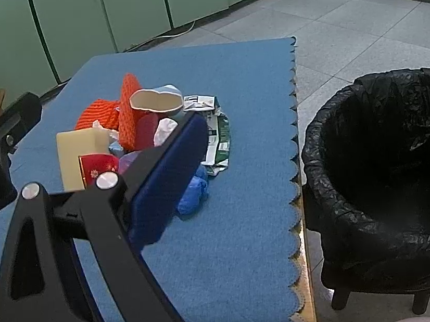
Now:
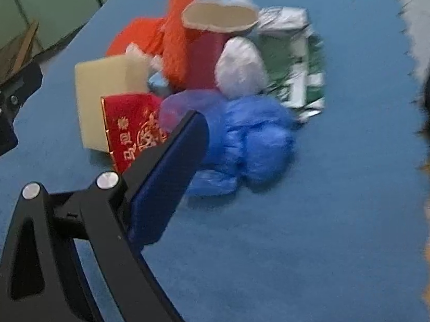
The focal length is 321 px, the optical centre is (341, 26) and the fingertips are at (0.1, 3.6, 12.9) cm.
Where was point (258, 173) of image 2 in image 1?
[184, 207]
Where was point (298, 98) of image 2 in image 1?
[211, 158]
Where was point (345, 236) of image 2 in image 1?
[240, 246]
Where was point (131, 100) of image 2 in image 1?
[100, 159]
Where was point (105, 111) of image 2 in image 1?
[82, 165]
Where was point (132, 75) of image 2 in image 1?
[98, 142]
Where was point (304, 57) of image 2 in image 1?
[216, 130]
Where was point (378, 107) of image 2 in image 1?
[267, 163]
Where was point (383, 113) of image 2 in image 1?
[270, 167]
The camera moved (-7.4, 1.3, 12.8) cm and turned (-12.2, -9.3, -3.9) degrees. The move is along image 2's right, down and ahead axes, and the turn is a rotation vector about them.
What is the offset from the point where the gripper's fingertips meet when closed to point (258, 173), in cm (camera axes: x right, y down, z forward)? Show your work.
Same point in image 1: (184, 207)
Lens distortion: too large to triangulate
Estimated depth ≈ 21.5 cm
Right of the camera ≈ -6.2 cm
Down from the camera ≈ 11.0 cm
From the fingertips = (right, down, depth) - fingertips = (-6.2, 11.0, 21.5) - (0.1, 3.6, 12.9) = (-6.3, 7.4, 8.6) cm
Would the fingertips close on that exact spot? no
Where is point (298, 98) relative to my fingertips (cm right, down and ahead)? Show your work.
Same point in image 1: (211, 158)
Lens distortion: too large to triangulate
Estimated depth ≈ 29.1 cm
Right of the camera ≈ -4.1 cm
Down from the camera ≈ 6.7 cm
From the fingertips = (right, down, depth) - fingertips = (-4.1, 6.7, 29.1) - (0.1, 3.6, 12.9) = (-4.2, 3.1, 16.2) cm
Would the fingertips close on that exact spot? no
